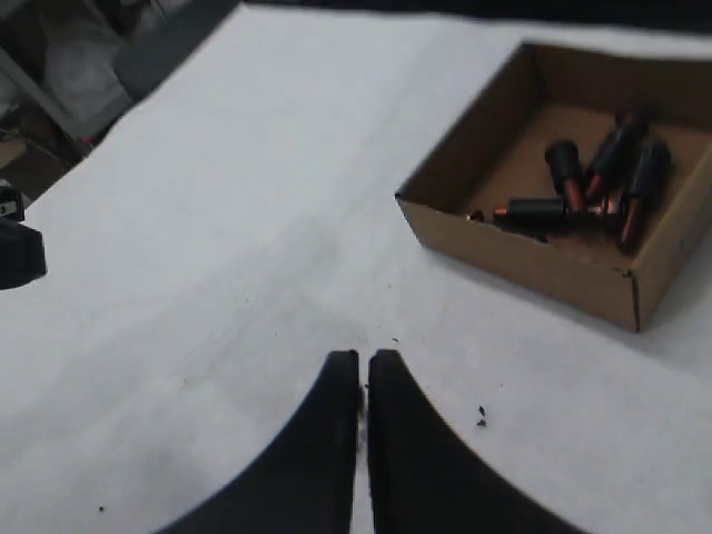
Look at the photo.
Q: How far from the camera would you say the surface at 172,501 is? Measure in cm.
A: 31.9 centimetres, roughly.
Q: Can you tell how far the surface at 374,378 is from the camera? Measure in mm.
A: Its depth is about 100 millimetres.
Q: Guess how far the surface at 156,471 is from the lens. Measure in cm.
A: Somewhere near 33.8 centimetres.
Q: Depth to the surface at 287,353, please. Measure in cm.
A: It's 35.7 centimetres away.
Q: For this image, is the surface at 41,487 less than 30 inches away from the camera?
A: yes
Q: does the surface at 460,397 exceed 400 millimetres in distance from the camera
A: no
